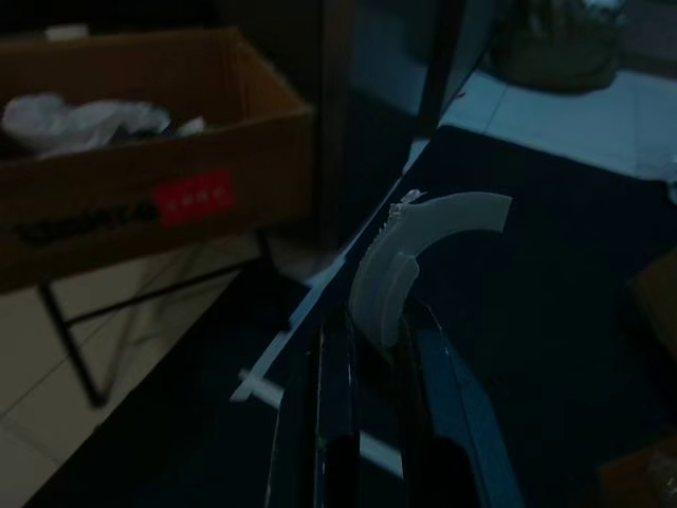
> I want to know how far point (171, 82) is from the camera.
Roughly 73.9 cm
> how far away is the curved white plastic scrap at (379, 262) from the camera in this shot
Roughly 8.8 cm
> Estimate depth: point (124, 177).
Roughly 49.1 cm
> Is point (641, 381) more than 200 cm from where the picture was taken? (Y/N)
N
